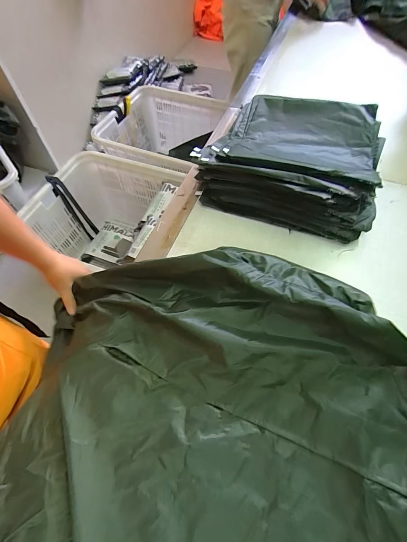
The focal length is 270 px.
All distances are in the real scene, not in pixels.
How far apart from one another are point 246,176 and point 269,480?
0.442m

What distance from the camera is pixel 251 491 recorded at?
0.294 meters

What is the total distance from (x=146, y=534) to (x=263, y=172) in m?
0.509

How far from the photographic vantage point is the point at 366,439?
30.8cm

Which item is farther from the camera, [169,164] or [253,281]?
[169,164]

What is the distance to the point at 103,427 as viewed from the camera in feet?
1.070

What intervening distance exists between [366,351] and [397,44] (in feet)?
3.399

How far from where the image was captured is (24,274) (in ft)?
4.492

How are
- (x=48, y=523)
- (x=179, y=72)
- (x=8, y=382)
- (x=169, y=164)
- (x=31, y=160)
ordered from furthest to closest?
(x=179, y=72) → (x=31, y=160) → (x=169, y=164) → (x=8, y=382) → (x=48, y=523)

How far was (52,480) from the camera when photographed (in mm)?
302

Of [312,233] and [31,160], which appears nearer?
[312,233]

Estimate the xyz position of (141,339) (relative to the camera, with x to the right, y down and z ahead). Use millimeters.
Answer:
(-86, 97, 380)

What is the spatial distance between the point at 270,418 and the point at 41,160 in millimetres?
1933

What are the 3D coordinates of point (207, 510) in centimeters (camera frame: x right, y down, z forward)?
(0.4, 25.2, 28.4)

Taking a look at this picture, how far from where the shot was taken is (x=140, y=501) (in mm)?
290

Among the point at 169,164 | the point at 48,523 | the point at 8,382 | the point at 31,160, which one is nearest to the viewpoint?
the point at 48,523

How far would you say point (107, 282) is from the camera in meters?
0.434

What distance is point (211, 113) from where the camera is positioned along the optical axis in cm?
158.3

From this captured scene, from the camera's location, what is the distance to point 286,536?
0.904ft

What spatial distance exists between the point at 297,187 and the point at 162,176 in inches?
35.52

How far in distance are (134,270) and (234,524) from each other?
1.077 ft

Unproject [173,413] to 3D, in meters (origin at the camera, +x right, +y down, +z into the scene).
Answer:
(-0.037, 0.177, 0.336)

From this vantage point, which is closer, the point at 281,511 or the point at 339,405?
the point at 281,511
